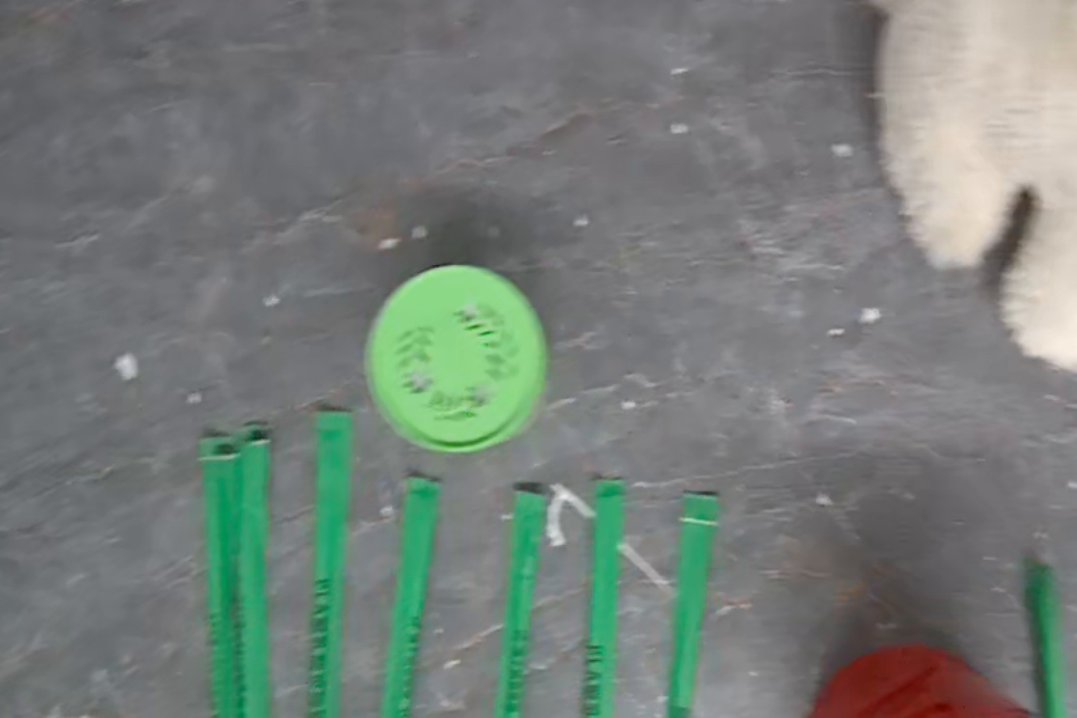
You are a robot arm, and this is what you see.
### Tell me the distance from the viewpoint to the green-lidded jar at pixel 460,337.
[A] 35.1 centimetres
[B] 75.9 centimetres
A

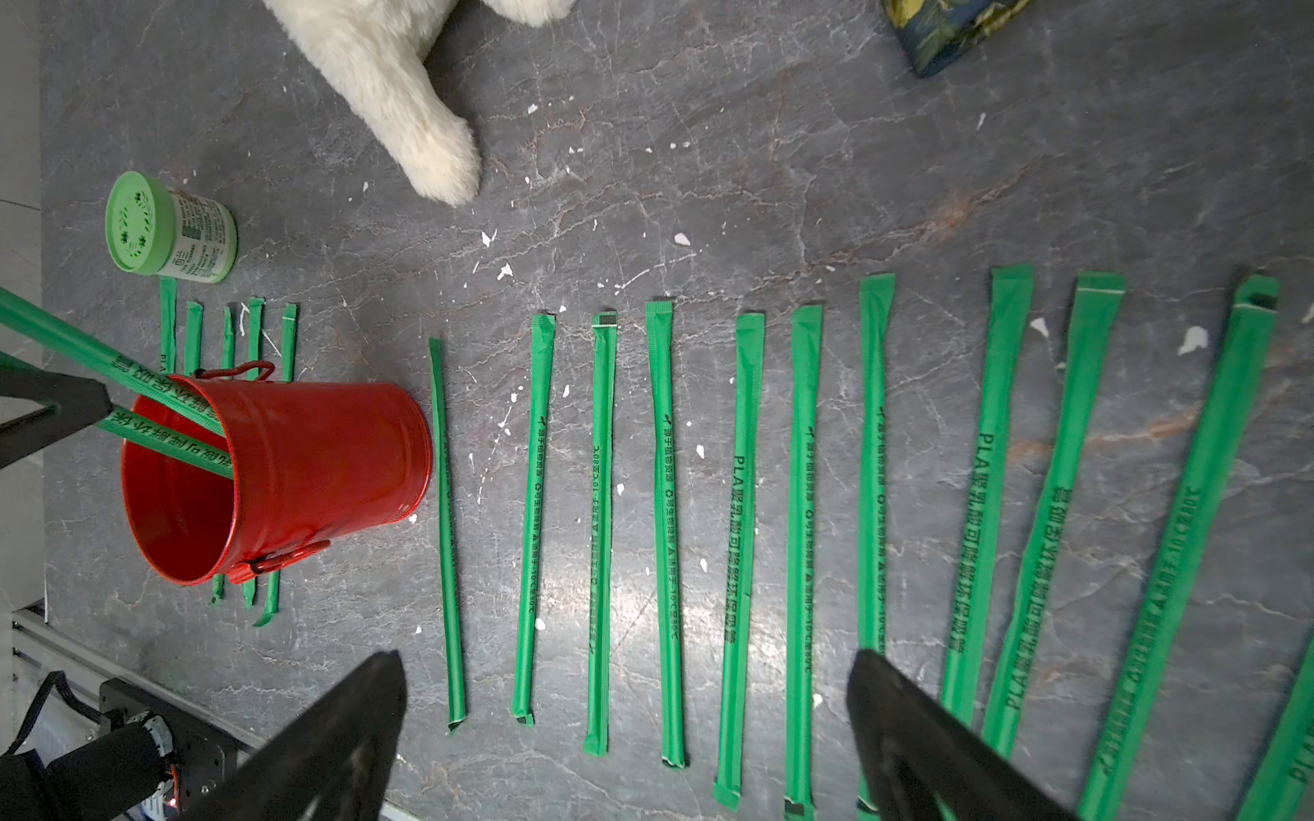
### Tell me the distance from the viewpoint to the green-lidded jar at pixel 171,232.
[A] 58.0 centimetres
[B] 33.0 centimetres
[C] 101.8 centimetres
B

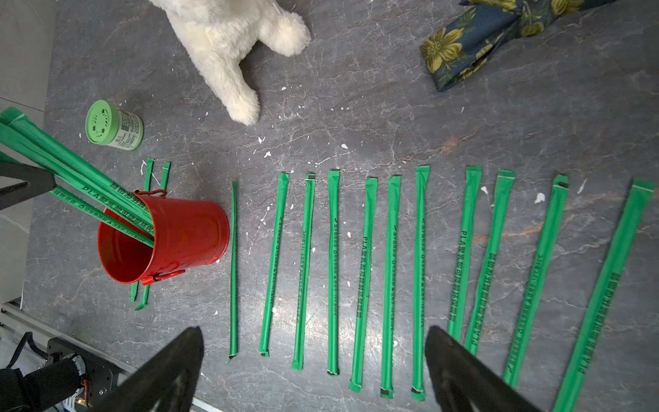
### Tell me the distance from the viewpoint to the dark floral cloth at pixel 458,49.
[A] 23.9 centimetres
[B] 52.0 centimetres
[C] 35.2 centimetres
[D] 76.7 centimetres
A

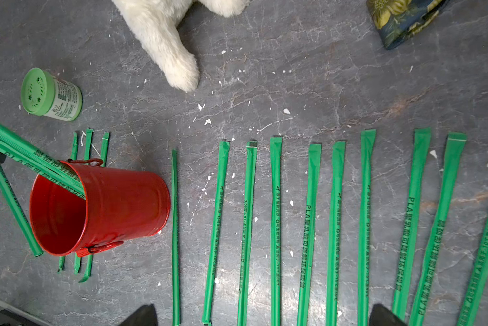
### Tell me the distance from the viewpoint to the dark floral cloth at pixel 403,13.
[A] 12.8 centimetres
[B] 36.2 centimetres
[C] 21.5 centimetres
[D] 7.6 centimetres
C

